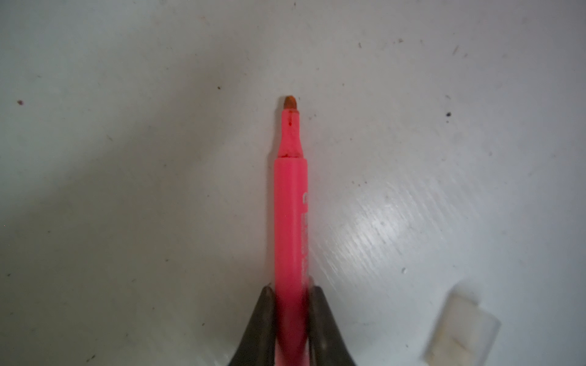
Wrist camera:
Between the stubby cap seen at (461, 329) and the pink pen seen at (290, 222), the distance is 9.6 cm.
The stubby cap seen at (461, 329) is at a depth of 9.6 cm.
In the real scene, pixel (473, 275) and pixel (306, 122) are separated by 10.2 cm, point to point.
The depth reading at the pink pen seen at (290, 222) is 8.0 cm.
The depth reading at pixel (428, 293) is 9.6 cm.
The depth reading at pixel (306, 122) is 9.4 cm.
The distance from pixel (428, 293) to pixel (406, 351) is 2.8 cm.
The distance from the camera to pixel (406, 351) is 9.7 cm.
